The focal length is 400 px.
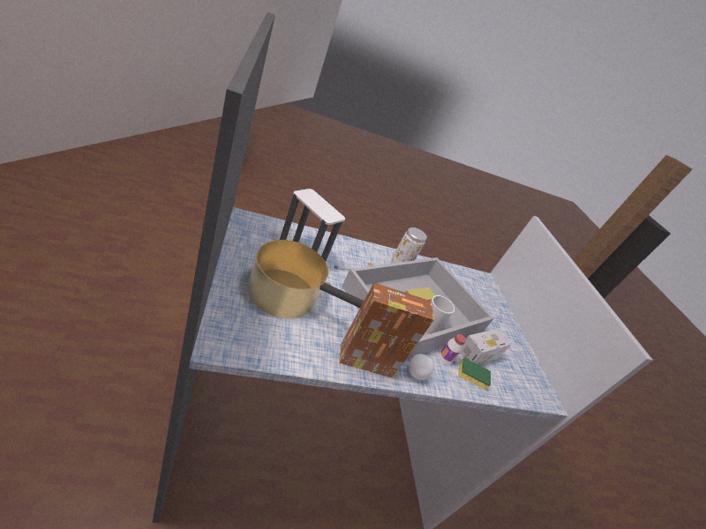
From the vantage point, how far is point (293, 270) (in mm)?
1208

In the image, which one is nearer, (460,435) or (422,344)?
(422,344)

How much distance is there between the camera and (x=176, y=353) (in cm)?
193.0

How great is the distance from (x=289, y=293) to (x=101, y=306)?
4.788 ft

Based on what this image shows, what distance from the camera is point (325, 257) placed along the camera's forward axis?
126.3 cm

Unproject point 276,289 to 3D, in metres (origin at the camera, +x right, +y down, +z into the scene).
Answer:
(-0.192, 0.063, 1.005)

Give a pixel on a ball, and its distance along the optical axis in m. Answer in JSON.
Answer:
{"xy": [421, 367], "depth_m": 1.037}

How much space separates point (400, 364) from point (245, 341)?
0.388 metres

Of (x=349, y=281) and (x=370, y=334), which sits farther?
(x=349, y=281)

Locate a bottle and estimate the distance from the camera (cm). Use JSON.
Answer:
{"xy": [452, 349], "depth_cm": 112.7}

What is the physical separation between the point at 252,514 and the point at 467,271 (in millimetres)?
1260

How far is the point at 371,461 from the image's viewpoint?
1.870m

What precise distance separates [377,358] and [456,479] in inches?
36.52

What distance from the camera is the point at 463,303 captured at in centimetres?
136.9

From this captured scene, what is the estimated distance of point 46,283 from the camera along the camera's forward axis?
6.439 feet

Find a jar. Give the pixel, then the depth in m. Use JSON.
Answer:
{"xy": [409, 246], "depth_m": 1.374}

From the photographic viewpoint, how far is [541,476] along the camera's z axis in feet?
7.070

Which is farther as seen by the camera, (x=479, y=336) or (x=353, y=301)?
(x=479, y=336)

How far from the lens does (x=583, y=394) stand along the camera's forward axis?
3.772 ft

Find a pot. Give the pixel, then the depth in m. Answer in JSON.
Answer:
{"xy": [291, 272], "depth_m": 1.214}

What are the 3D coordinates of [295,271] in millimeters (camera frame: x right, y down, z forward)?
(-175, 23, 1210)
